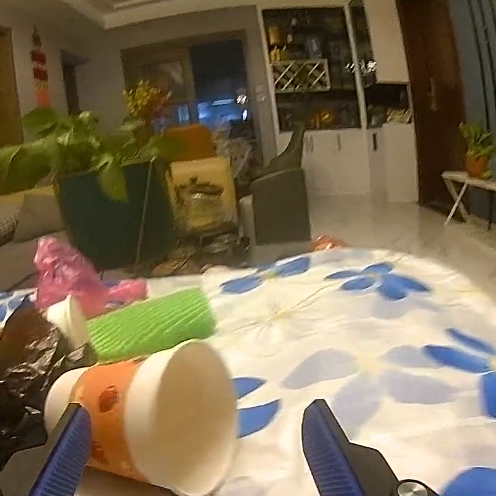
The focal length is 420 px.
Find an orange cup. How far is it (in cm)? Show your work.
Position in the image: (169, 428)
Opposite edges: (128, 359), (160, 487)
Span in the image = √((160 - 128)² + (487 - 359)²) = 132 px
Real span ≈ 5.8 cm
Distance from the camera = focal length · real span / span in the image = 420 · 5.8 / 132 = 18.5 cm
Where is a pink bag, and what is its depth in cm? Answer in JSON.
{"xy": [61, 271], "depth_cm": 38.7}
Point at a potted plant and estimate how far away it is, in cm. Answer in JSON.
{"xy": [94, 163], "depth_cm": 55.1}
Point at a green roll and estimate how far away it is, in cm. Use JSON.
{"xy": [153, 320], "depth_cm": 35.0}
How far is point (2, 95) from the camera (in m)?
2.97
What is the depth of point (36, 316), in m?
0.23
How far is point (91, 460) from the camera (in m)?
0.19
